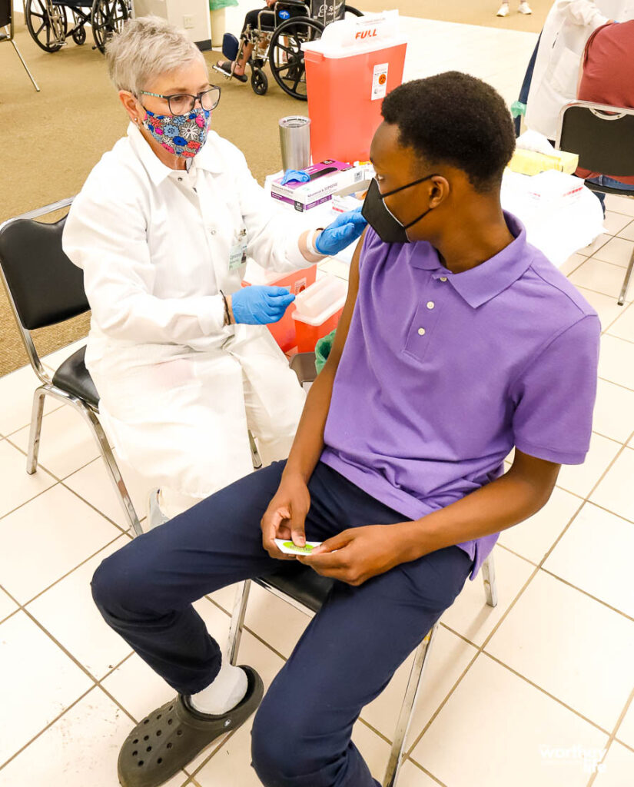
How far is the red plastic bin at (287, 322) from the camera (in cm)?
207.8
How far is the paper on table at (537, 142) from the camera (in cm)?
201.6
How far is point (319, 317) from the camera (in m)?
2.039
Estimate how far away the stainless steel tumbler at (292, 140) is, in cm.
197.2
